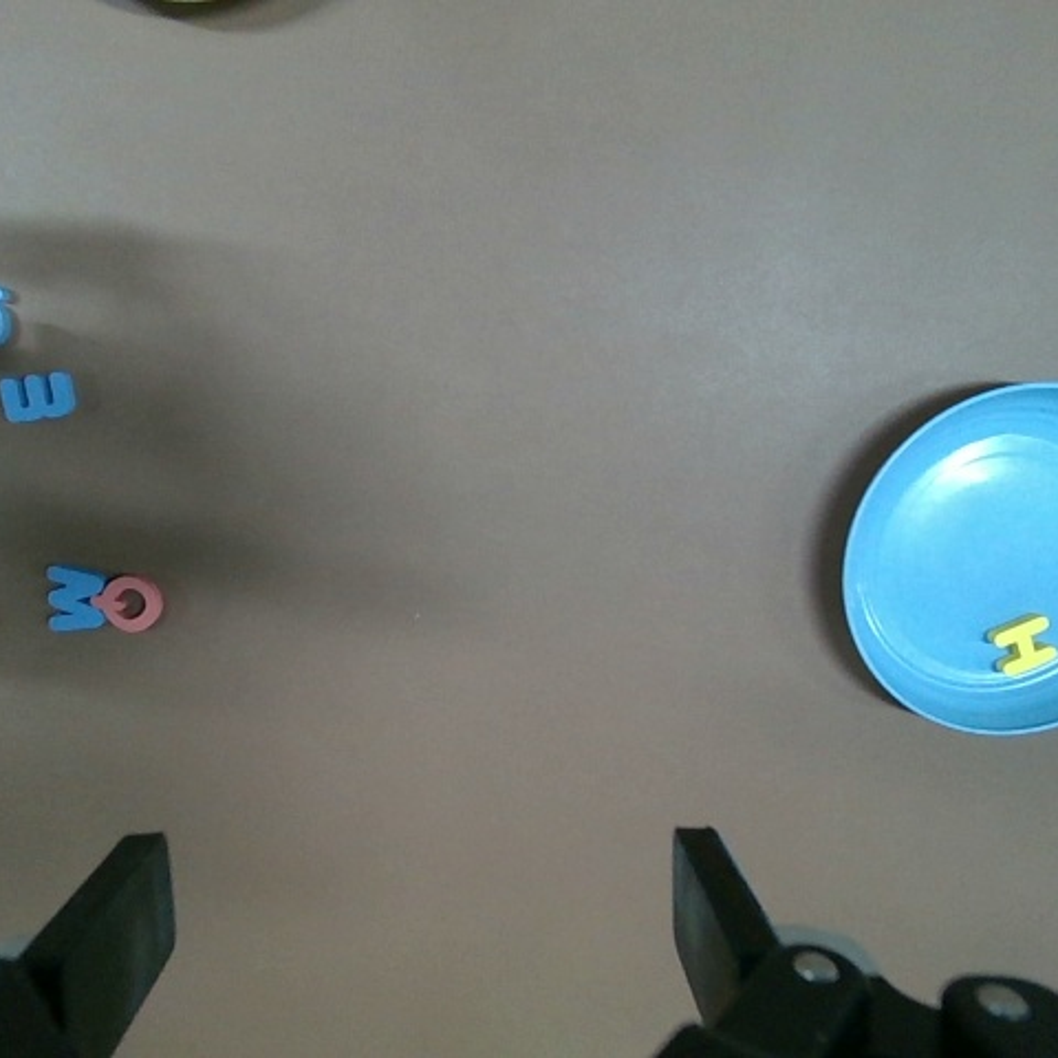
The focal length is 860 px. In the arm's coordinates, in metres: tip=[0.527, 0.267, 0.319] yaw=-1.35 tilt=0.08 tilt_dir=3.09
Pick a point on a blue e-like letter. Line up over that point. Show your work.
Blue e-like letter: at (38, 397)
Spot straight below the gripper: (468, 527)
Gap right in the image ≈ -0.231 m
Gap up in the image ≈ 0.075 m
Image right, in the arm's axes = (cos(yaw), sin(yaw)) = (cos(-1.35), sin(-1.35)) = (0.219, -0.976)
Image up, in the arm's axes = (-sin(yaw), cos(yaw)) = (0.976, 0.219)
Move = gap right × image right + gap up × image up = -0.231 × (0.219, -0.976) + 0.075 × (0.976, 0.219) = (0.023, 0.242) m
Target = tip + move = (0.527, 0.267) + (0.023, 0.242) = (0.550, 0.509) m
Length of the move = √(0.023² + 0.242²) = 0.243 m
Lined up already (within 0.02 m)? 0.243 ≥ 0.02, so no
